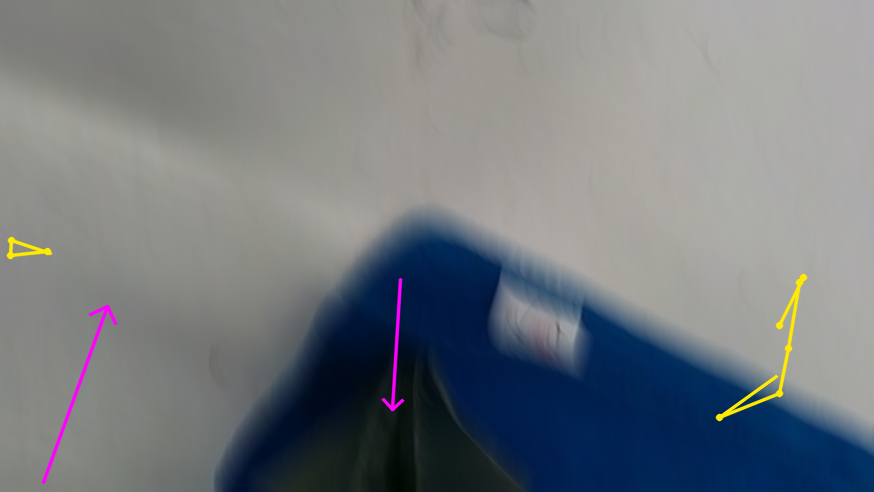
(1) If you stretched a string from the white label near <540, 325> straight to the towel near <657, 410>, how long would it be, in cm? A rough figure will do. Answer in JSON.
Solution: {"value_cm": 4}
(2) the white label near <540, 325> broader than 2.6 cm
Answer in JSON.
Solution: {"value": false}
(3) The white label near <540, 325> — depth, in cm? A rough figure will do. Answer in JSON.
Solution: {"value_cm": 17}
